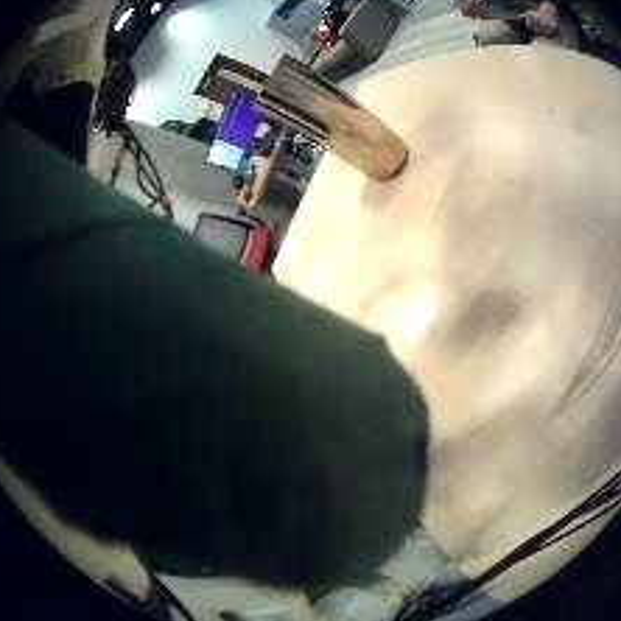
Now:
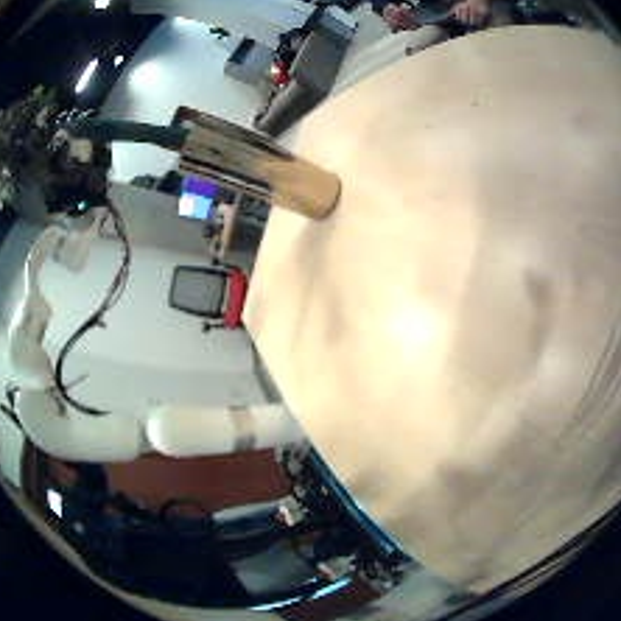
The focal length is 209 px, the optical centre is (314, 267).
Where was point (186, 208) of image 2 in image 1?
[216, 156]
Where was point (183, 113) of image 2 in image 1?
[223, 61]
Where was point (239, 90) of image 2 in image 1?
[281, 44]
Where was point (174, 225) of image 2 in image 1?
[202, 171]
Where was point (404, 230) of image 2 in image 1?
[468, 206]
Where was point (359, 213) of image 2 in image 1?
[423, 183]
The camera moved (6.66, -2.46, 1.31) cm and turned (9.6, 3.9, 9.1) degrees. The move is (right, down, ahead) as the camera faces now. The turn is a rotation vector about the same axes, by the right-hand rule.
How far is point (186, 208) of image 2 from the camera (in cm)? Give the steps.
Match in image 1: (216, 156)
Lens distortion: too large to triangulate
Estimated depth ≈ 185.0 cm
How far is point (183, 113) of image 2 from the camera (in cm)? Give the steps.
Match in image 1: (223, 61)
Lens distortion: too large to triangulate
Estimated depth ≈ 281.4 cm
